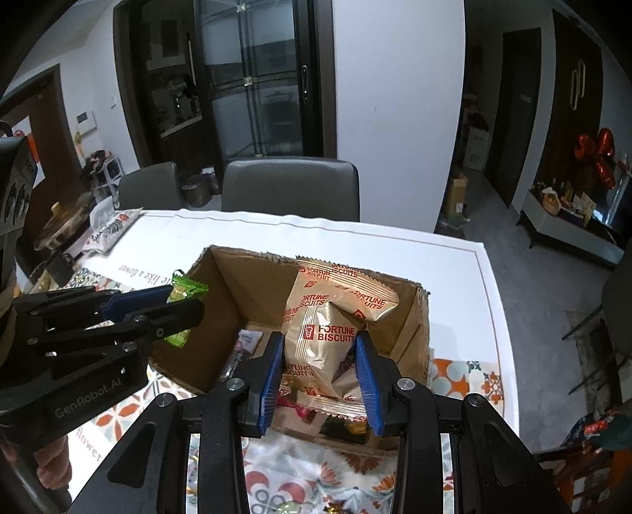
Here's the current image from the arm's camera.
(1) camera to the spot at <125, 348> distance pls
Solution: 7.3 cm.
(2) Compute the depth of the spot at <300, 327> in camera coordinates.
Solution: 10.9 cm.
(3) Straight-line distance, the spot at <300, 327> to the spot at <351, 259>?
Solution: 35.0 cm.
